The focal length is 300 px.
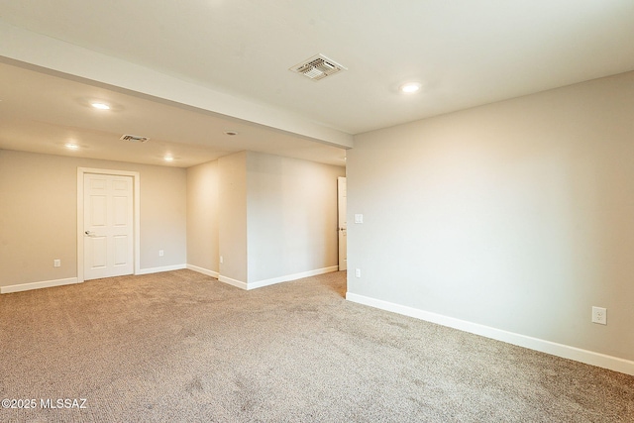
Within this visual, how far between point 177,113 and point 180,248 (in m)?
4.48

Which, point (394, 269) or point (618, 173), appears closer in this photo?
point (618, 173)

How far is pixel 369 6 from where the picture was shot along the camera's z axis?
160 cm

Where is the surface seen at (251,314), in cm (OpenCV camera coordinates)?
(-82, 128, 370)

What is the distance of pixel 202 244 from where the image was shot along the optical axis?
6.36 meters

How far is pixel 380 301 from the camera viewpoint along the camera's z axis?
3.88 metres

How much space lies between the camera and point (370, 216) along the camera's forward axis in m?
3.97

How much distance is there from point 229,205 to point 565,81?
4.70 meters

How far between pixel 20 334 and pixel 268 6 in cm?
403

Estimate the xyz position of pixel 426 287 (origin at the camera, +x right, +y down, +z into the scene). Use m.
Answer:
(1.27, 0.89, 3.45)

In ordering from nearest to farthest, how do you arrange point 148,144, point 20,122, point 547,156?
1. point 547,156
2. point 20,122
3. point 148,144

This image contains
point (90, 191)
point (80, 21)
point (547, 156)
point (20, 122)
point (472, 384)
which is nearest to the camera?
point (80, 21)

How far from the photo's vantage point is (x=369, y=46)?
77.5 inches

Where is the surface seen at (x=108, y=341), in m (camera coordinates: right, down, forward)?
(-2.07, 1.29, 2.94)

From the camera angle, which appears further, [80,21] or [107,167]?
[107,167]

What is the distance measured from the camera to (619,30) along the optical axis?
1809mm

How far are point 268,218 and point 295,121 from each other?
229cm

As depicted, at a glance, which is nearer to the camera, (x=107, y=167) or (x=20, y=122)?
(x=20, y=122)

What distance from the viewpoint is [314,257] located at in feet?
19.7

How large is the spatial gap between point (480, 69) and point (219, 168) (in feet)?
14.8

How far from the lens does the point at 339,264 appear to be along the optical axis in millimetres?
6465

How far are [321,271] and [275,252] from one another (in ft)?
4.12

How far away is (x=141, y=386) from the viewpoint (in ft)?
7.07
